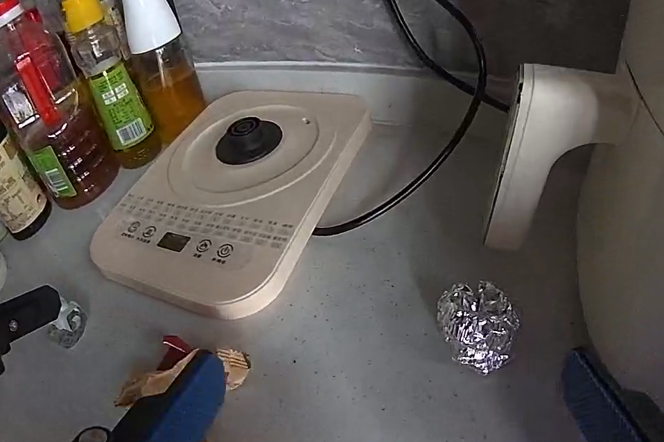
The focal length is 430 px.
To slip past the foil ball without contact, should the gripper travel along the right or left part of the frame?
left
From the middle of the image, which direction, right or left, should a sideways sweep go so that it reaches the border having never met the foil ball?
left
